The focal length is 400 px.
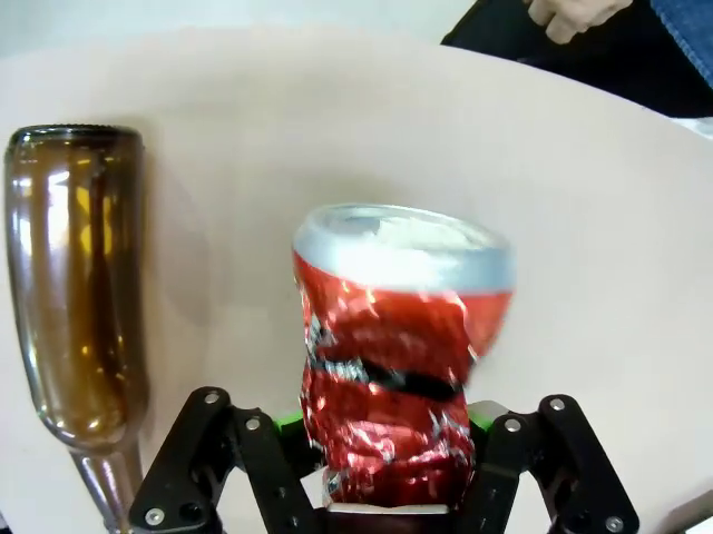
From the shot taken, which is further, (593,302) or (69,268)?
(593,302)

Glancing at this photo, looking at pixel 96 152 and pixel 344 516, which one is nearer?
pixel 344 516

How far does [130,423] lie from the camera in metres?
0.13

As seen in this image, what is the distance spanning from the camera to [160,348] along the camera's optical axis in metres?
0.16

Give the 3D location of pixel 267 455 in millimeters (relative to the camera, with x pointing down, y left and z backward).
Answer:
(46, 22, -93)

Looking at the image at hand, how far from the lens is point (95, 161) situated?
10.2 cm

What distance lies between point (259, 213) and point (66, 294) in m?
0.08

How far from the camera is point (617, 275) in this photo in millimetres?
166

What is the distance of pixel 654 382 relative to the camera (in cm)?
18.5

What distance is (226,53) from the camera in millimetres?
135

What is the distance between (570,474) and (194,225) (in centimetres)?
15.4

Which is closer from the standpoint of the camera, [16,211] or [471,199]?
[16,211]

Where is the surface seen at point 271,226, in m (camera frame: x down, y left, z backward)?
(-0.018, 0.033, -0.152)

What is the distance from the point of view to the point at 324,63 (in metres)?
0.14

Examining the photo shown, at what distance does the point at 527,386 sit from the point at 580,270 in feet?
0.20

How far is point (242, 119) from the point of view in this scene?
0.465 ft

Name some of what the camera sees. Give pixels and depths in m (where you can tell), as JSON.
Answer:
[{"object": "crushed red metal can", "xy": [384, 384], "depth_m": 0.094}, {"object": "lens-bowed brown glass bottle", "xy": [78, 279]}]

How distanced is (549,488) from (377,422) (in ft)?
0.19
